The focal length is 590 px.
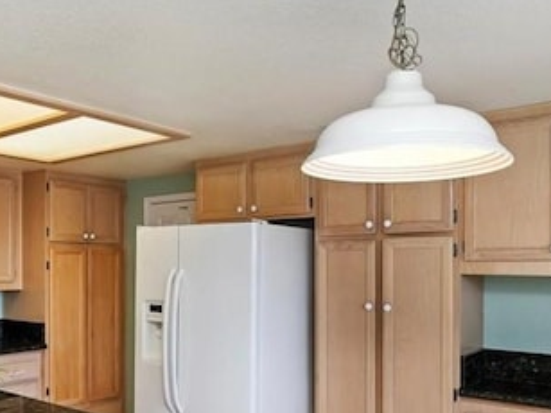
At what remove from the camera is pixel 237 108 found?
8.90 ft

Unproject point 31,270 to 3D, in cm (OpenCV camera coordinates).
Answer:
(-180, 47, 420)

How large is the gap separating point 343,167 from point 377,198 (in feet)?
5.24

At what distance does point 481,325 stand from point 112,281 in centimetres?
282

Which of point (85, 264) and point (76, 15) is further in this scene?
point (85, 264)

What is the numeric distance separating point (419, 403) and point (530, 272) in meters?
0.82

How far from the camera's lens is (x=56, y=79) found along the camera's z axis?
227 cm

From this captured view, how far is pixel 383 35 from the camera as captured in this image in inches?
74.5

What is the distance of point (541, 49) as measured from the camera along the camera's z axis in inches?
81.2

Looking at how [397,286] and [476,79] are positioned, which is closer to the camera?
[476,79]

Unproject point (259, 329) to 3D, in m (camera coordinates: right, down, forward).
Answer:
(-0.09, 0.64, 2.98)

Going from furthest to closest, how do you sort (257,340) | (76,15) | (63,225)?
(63,225) > (257,340) > (76,15)

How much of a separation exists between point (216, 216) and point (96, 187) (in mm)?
1274

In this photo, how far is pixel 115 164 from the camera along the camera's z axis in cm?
403

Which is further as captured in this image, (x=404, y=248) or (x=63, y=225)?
(x=63, y=225)

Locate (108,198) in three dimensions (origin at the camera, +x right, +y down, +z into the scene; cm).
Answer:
(-134, -6, 463)

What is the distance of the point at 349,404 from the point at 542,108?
1723 mm

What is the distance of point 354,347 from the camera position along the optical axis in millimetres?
3080

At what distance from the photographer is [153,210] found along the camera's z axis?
4610mm

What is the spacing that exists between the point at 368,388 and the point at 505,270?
91cm

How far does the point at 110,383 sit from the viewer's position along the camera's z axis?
14.7 feet

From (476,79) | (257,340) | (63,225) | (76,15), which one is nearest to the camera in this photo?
(76,15)

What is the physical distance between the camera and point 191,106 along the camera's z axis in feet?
8.75
